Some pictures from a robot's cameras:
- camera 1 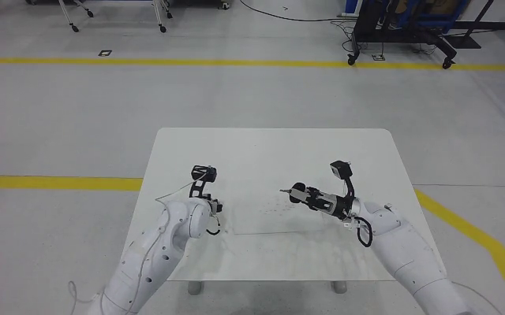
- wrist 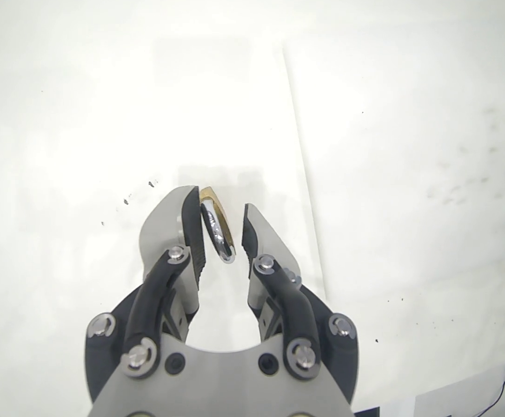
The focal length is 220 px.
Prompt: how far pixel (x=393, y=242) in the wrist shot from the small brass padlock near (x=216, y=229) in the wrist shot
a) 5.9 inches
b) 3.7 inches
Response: a) 5.9 inches

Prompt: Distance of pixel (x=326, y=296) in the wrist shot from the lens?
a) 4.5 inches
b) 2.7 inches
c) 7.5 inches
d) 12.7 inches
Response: c) 7.5 inches

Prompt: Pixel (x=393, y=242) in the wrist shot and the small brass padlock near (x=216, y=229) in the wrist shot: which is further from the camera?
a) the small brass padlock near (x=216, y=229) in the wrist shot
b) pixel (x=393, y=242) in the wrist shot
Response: b) pixel (x=393, y=242) in the wrist shot

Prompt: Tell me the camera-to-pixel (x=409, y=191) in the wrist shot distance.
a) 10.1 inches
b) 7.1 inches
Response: b) 7.1 inches

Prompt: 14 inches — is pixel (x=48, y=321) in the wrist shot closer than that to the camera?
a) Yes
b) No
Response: a) Yes

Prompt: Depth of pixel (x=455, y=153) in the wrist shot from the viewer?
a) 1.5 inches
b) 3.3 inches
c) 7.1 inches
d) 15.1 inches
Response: c) 7.1 inches

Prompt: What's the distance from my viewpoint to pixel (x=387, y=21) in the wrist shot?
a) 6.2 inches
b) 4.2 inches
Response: a) 6.2 inches

